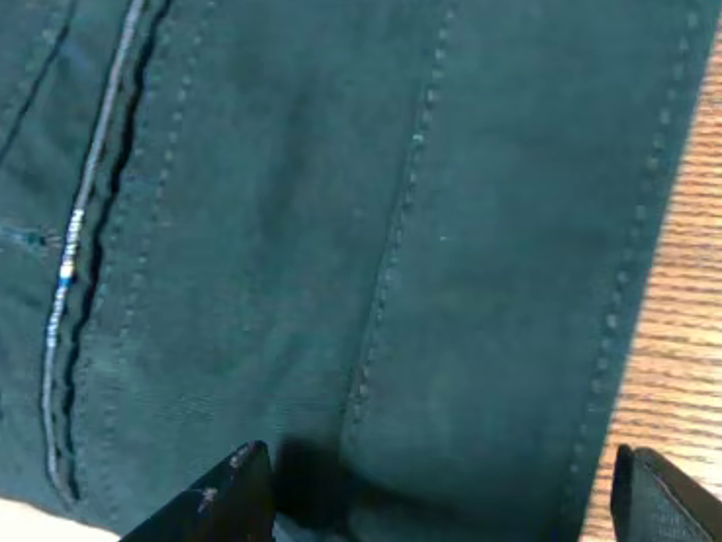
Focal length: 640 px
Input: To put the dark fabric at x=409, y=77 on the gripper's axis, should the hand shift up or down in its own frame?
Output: up
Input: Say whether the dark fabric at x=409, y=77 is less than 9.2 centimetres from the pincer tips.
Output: yes
